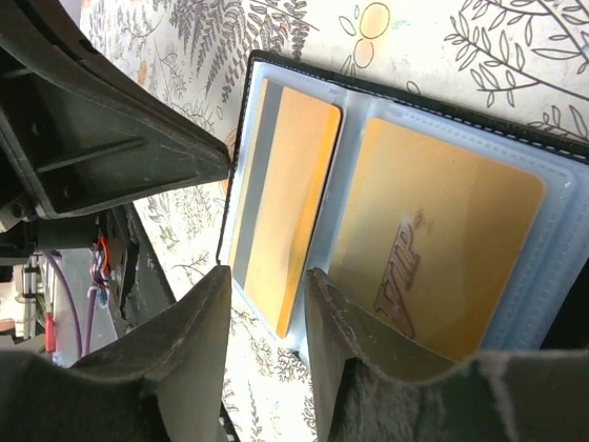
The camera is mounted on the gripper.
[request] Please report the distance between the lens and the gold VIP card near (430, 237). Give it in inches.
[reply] approx. 4.5 in
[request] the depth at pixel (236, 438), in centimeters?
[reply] approx. 22.7 cm
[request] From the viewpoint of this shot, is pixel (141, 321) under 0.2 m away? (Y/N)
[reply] N
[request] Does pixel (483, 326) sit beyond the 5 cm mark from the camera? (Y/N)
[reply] Y
